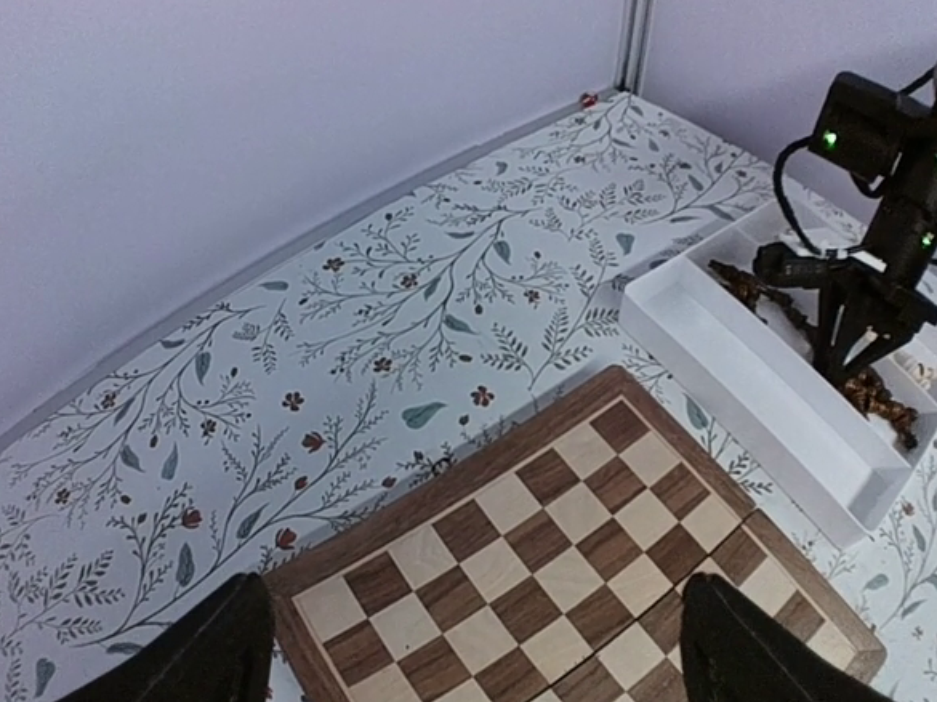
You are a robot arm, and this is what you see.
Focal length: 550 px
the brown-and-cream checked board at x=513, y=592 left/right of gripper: Right.
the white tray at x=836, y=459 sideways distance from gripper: Right by 0.28 meters.
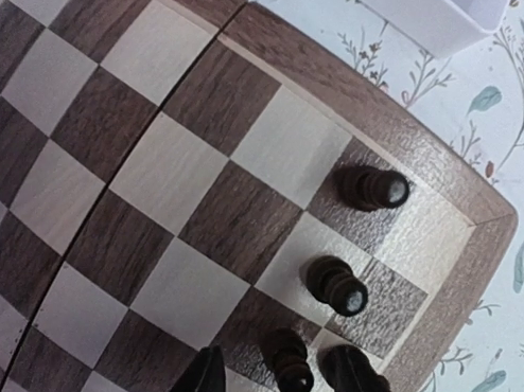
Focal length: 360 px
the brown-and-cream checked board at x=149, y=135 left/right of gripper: Left.
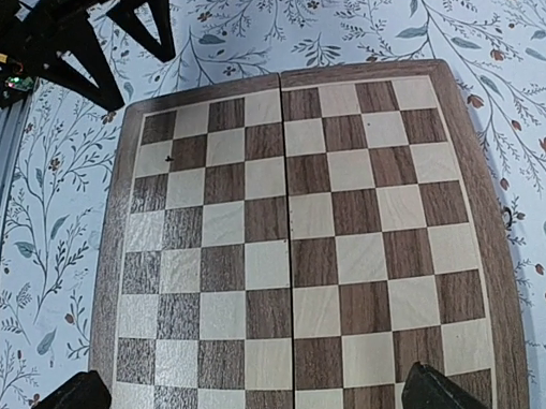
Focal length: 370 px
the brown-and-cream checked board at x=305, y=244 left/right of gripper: Right.
